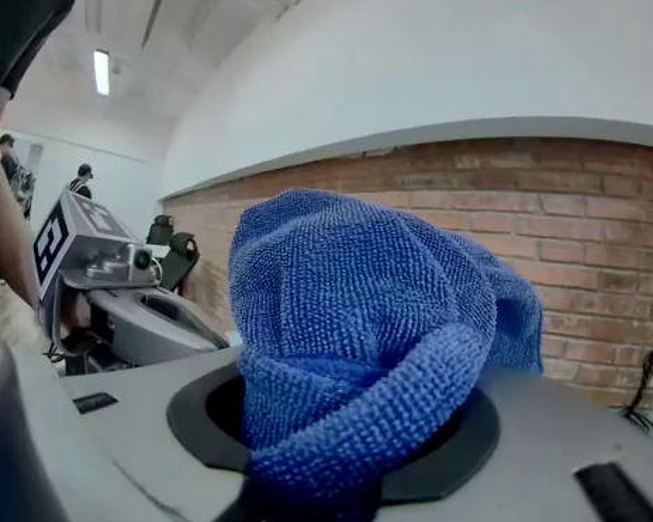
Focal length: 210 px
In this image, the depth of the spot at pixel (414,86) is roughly 450 millimetres.
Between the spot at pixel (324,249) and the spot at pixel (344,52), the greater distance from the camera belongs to the spot at pixel (344,52).
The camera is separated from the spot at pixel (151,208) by 3181 millimetres.
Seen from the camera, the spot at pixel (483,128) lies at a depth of 390 millimetres.
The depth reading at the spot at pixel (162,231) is 2546 millimetres.
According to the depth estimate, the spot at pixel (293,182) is 966 millimetres from the camera.
